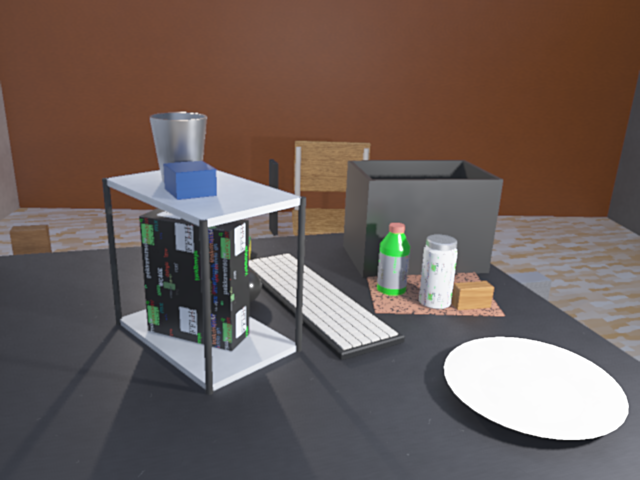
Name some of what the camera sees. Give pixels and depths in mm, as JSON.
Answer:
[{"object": "box", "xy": [182, 278], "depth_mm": 906}, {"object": "keyboard", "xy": [325, 308], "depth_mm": 1061}]

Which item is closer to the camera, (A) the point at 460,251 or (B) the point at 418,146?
(A) the point at 460,251

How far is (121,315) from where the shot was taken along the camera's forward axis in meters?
1.005

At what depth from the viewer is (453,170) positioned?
140.1cm

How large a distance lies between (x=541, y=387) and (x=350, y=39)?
3.842 metres

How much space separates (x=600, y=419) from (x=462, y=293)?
0.362 m

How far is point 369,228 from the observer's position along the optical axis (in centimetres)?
120.5

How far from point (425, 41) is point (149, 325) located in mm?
3911

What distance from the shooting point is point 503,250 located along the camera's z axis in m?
4.055

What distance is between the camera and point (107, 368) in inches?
34.56

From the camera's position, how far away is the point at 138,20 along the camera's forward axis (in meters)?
4.144

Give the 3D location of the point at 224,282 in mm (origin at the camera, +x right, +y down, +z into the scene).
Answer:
(-149, 66, 878)

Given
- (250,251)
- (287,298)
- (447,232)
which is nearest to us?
(287,298)

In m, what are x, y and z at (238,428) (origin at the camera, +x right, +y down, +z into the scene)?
(-0.109, 0.253, 0.757)

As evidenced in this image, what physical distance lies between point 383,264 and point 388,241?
0.162 ft

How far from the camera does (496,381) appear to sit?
877 millimetres

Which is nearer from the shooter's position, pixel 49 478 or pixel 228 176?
pixel 49 478

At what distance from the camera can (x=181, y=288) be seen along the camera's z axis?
913 mm
